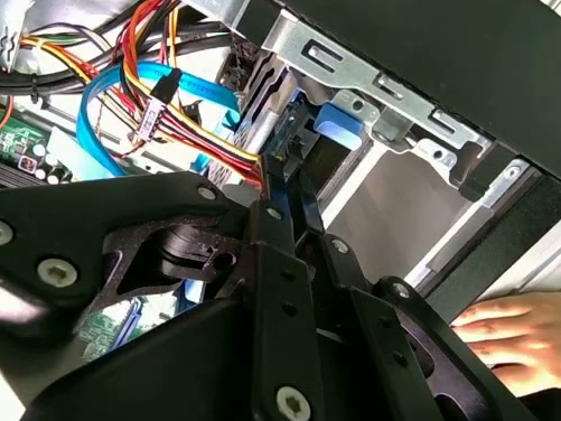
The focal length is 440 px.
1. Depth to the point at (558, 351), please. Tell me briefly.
Roughly 388 millimetres from the viewpoint.
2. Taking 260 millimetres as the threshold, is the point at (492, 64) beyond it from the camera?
No.
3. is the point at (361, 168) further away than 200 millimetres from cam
No.
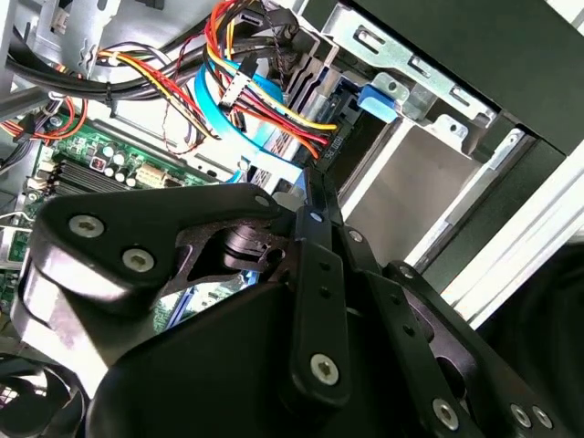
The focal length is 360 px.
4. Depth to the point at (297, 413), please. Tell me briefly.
Roughly 62 millimetres from the viewpoint.
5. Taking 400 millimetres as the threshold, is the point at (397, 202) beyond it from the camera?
No.
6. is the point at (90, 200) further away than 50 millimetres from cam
Yes.
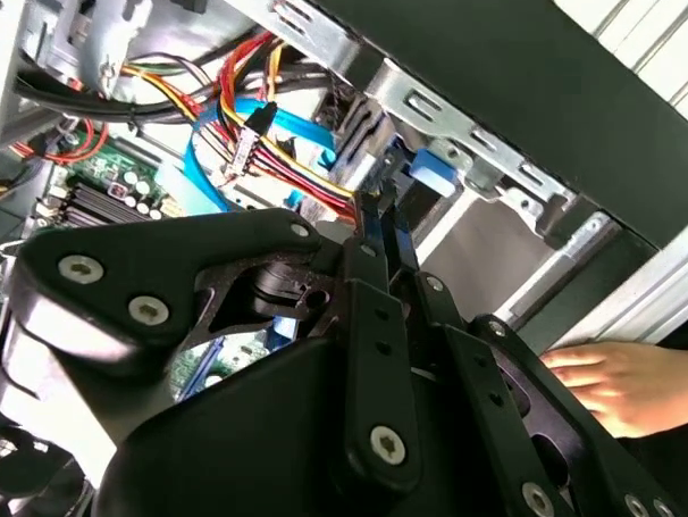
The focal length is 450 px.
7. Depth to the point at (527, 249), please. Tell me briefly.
Roughly 214 millimetres from the viewpoint.
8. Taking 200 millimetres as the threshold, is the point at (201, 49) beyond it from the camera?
Yes.
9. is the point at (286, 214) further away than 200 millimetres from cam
No.
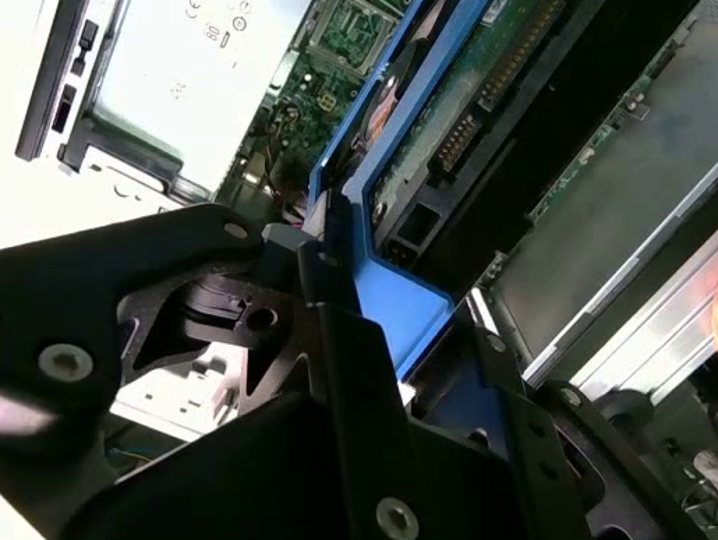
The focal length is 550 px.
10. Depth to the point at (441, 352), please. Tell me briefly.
Roughly 132 millimetres from the viewpoint.
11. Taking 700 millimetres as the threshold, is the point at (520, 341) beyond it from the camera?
No.
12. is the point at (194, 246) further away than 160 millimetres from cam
No.
